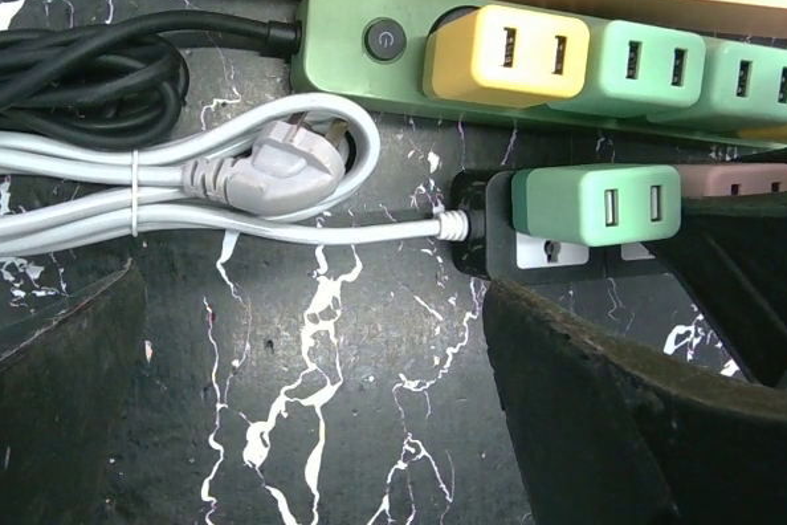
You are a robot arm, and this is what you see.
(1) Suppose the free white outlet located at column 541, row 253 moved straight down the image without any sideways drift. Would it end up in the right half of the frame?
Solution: yes
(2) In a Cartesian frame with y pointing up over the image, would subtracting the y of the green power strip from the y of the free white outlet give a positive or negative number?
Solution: negative
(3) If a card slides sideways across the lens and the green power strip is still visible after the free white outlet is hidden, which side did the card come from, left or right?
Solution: right
